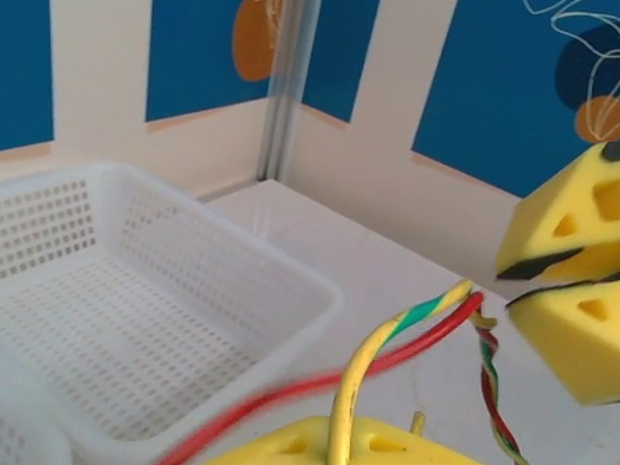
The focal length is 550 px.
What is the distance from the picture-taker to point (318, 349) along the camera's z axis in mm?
591

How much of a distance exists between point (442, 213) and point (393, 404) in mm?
363

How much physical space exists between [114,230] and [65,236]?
0.177 ft

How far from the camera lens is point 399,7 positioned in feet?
2.512

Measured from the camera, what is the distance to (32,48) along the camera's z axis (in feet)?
1.795

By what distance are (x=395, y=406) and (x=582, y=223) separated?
444mm

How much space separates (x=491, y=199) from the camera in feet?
2.534

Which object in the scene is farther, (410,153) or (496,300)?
(410,153)

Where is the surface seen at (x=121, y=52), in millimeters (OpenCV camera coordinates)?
(-214, -204, 632)

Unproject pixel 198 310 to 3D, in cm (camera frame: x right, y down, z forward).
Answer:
(-11.9, 8.3, 59.2)

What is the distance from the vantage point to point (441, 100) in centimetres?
77.1

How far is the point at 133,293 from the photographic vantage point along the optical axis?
59.9 cm

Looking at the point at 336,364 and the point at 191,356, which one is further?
the point at 336,364

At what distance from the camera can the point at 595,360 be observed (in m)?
0.123

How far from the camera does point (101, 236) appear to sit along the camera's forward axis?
647mm

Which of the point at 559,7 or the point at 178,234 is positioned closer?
the point at 178,234

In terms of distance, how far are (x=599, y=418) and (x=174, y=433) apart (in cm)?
47.2
